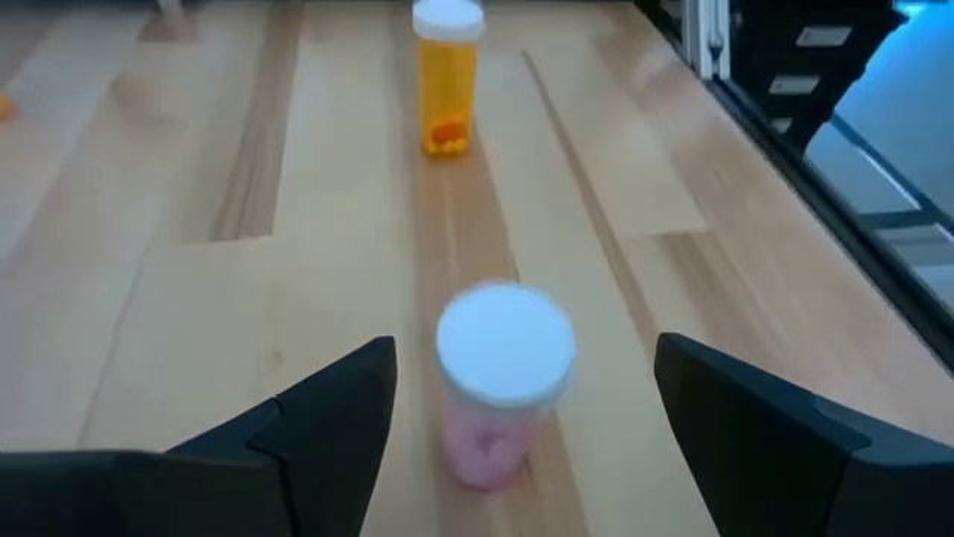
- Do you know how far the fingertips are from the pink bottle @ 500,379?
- 2.6 centimetres
